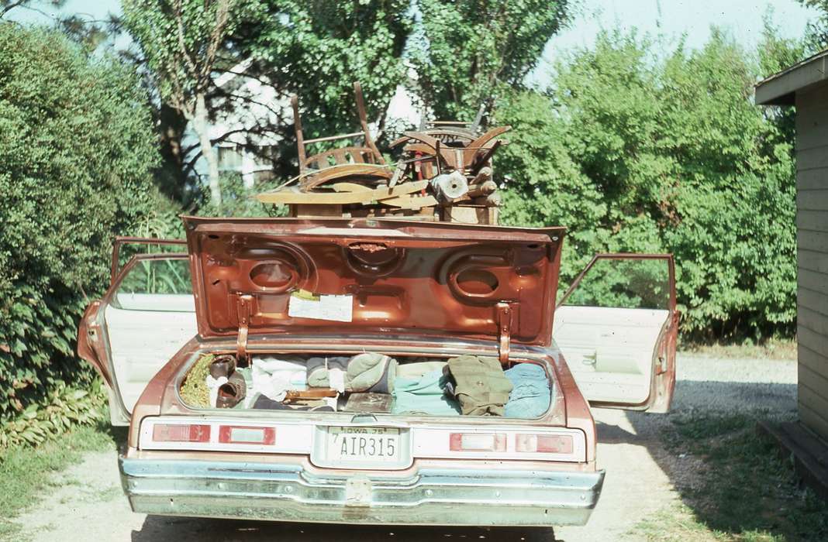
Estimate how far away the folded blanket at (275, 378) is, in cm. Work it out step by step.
Edge pixels: (252, 378), (306, 378)
Physical size across the view: about 33.4 cm
Size in the image = 306 - 252 = 54 px
Focal length: about 950 px
Depth = focal length * physical size / size in the image = 950 * 33.4 / 54 = 587.6 cm
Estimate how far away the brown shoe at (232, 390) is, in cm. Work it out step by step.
Edge pixels: (215, 406), (244, 379)
Physical size across the view: about 22.7 cm
Size in the image = sqrt((244 - 215)^2 + (406 - 379)^2) = 40 px
Depth = focal length * physical size / size in the image = 950 * 22.7 / 40 = 539.1 cm
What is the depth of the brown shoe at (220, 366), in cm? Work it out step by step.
Edge pixels: (208, 367), (235, 366)
Physical size across the view: about 16.0 cm
Size in the image = sqrt((235 - 208)^2 + (367 - 366)^2) = 27 px
Depth = focal length * physical size / size in the image = 950 * 16.0 / 27 = 563.0 cm
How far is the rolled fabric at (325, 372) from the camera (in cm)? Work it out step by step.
Edge pixels: (306, 374), (345, 374)
Physical size across the view: about 24.2 cm
Size in the image = 345 - 306 = 39 px
Depth = focal length * physical size / size in the image = 950 * 24.2 / 39 = 589.5 cm
